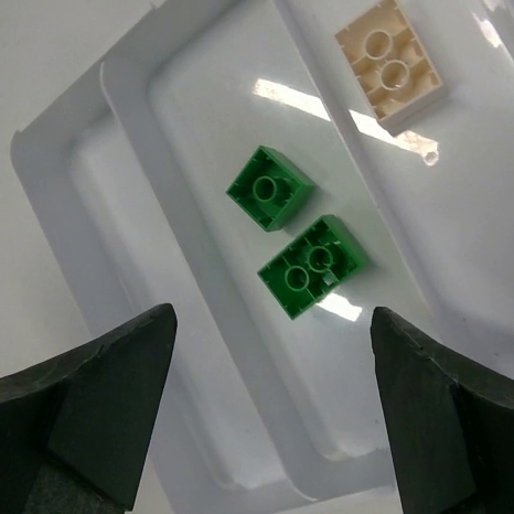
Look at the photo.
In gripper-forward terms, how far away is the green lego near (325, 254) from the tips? 6.3 cm or so.
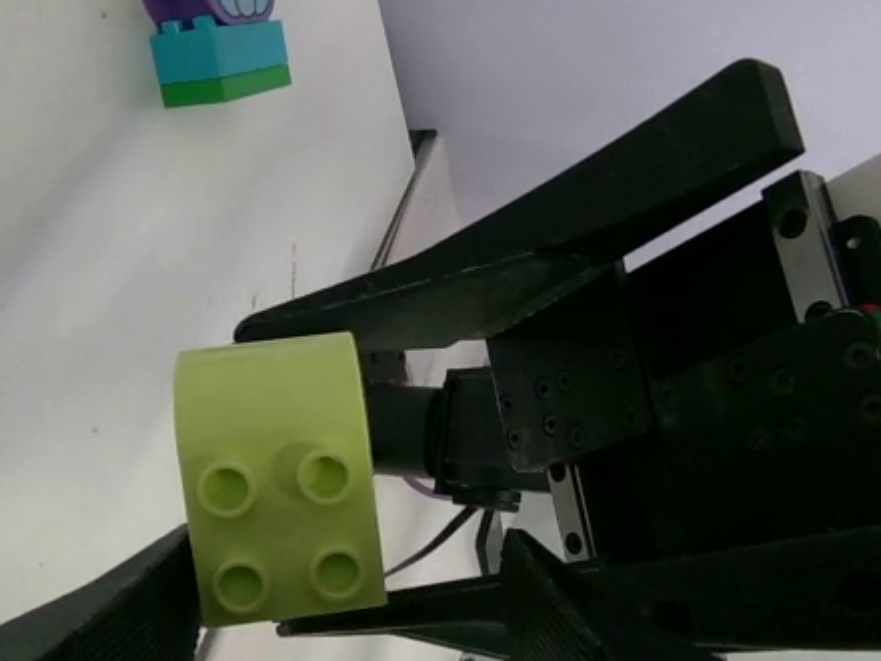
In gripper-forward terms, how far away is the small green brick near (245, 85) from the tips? 26.0 cm or so.
